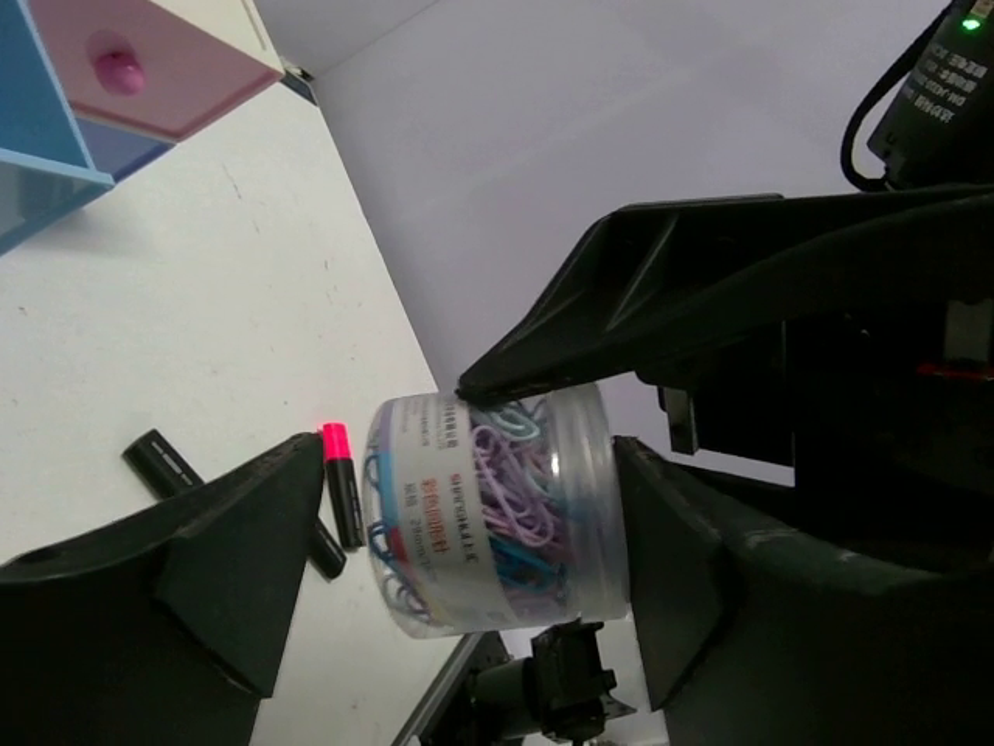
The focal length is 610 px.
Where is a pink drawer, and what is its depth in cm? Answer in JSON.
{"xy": [148, 64], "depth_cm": 28.3}
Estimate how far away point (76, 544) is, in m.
0.081
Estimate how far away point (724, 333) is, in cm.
14.0
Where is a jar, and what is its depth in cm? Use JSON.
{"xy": [497, 515], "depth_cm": 12.6}
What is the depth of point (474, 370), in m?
0.145
